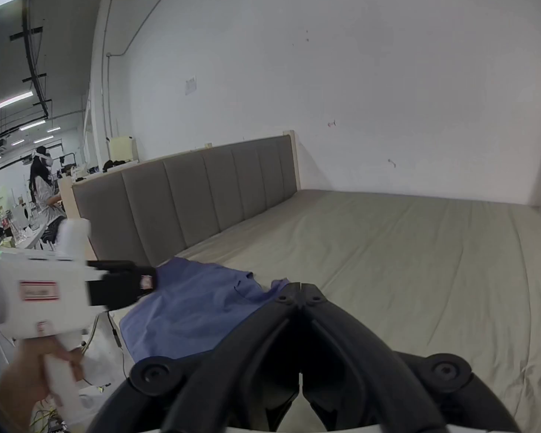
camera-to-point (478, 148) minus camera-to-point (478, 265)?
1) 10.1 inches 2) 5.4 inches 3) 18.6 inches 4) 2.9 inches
1) 10.1 inches
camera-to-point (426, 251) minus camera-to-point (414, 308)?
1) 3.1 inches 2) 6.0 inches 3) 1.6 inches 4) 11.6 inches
2) 6.0 inches
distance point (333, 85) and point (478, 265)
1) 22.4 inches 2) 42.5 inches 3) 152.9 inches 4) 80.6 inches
2) 42.5 inches
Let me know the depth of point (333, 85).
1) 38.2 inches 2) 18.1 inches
1) 38.2 inches
